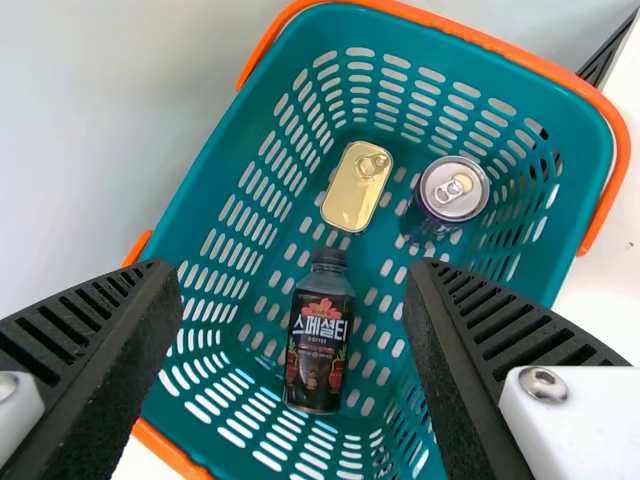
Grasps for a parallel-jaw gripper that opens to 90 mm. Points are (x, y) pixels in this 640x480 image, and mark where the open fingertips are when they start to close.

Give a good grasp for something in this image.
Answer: [[282, 319], [362, 332]]

